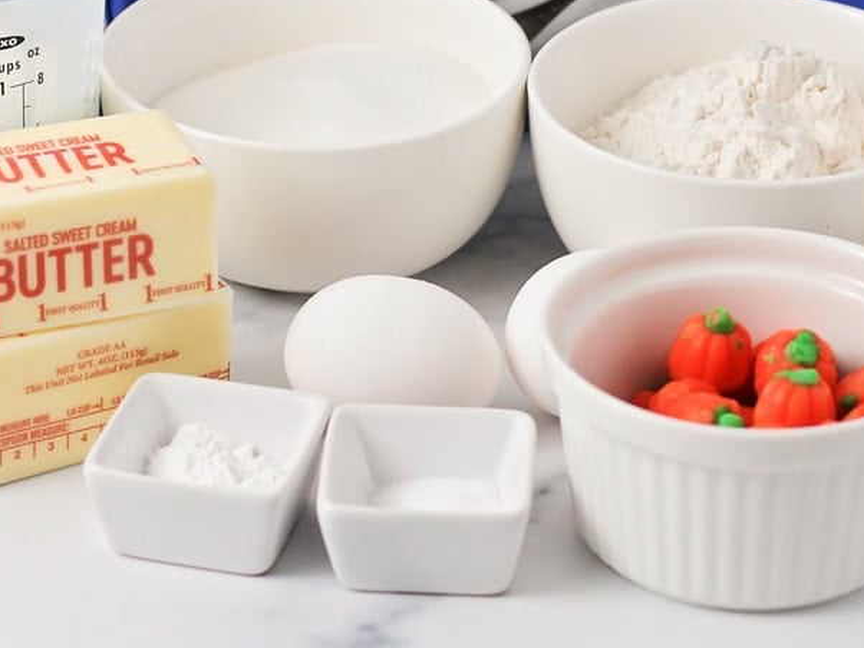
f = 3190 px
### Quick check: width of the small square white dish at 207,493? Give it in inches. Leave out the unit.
2.3

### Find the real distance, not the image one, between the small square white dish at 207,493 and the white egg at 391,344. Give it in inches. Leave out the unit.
3.0

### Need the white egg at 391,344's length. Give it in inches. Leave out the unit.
2.3

